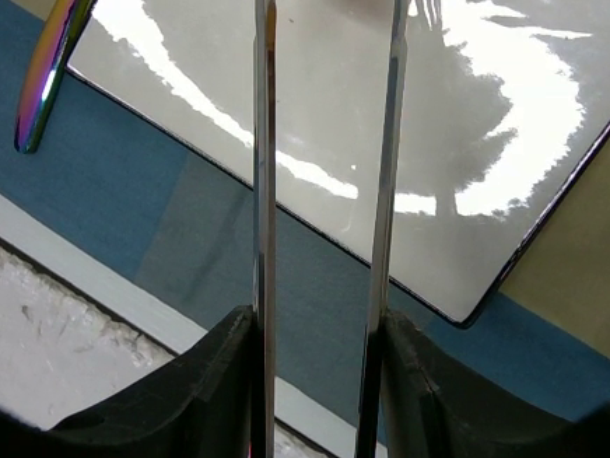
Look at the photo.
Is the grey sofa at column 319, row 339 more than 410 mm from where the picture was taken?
I can't tell, because I don't see any grey sofa.
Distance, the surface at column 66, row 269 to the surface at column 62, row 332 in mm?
about 39 mm
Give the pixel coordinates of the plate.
column 546, row 118
